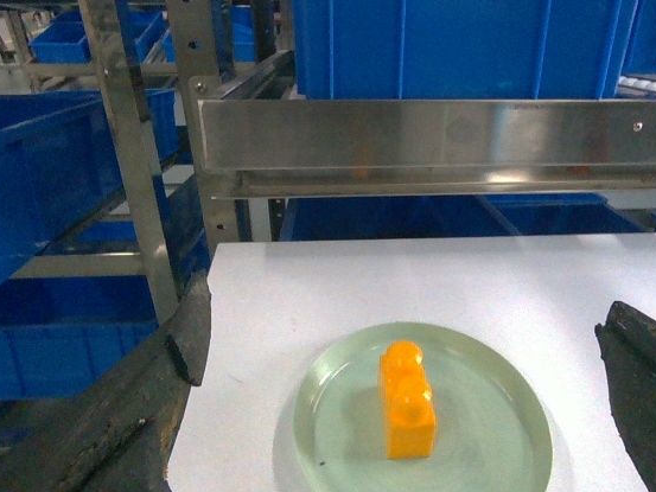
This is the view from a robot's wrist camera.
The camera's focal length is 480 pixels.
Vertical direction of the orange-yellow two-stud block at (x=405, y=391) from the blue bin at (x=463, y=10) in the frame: down
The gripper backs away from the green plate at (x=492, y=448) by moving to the left.
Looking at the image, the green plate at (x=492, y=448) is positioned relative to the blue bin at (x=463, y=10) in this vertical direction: down.
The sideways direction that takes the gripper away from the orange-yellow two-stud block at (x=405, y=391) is left.
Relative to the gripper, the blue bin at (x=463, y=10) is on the right.
